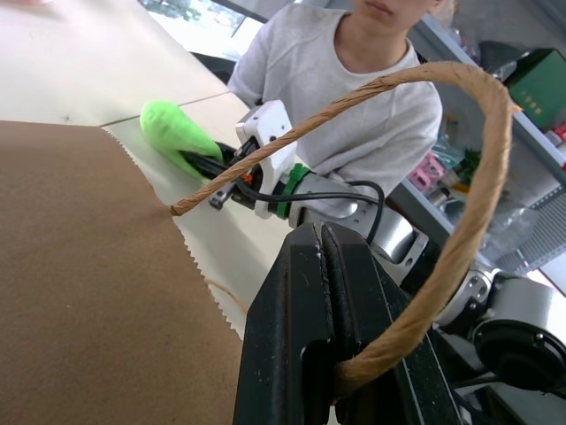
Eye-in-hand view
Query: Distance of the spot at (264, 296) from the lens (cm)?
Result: 6.8
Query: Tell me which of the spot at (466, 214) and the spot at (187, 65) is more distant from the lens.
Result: spot at (187, 65)
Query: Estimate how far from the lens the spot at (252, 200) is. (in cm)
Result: 35.0
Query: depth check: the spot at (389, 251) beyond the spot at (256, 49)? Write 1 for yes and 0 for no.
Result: 0
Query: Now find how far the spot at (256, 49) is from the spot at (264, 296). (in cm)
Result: 77.7
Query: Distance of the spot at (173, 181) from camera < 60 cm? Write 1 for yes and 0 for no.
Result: 1
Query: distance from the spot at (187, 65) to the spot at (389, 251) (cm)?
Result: 45.5
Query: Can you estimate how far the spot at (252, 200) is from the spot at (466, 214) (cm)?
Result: 29.6
